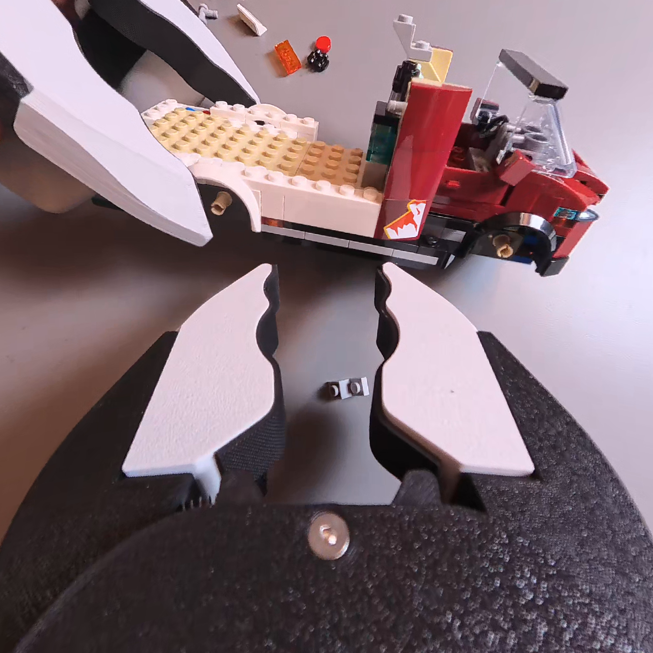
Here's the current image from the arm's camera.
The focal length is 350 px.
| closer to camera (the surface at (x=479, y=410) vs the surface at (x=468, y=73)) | surface at (x=479, y=410) |
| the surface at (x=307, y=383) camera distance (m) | 0.171 |
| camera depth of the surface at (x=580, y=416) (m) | 0.160 |
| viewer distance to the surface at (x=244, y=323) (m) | 0.096 |
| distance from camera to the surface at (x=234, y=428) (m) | 0.071 |
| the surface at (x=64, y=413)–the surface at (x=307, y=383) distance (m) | 0.122 |
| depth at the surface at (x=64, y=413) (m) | 0.180 |
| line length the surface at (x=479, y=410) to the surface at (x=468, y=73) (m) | 0.178 |
